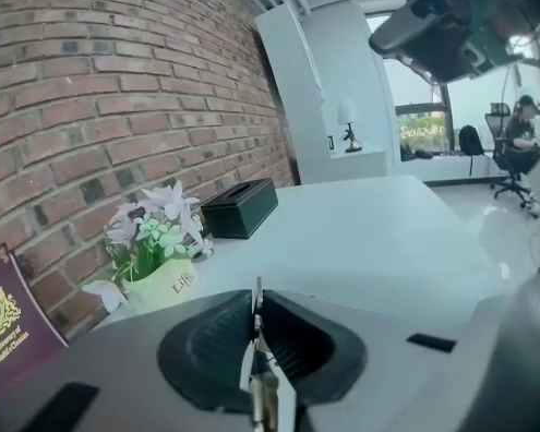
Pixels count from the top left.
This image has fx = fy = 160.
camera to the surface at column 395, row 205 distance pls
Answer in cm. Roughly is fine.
Approx. 35 cm

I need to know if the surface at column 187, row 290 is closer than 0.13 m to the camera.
No

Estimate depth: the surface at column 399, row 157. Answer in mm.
Approx. 1641 mm

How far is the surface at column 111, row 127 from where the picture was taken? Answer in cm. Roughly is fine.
Approx. 23 cm

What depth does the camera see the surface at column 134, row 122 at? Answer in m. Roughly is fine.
Approx. 0.28 m

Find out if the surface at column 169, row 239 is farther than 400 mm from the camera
No

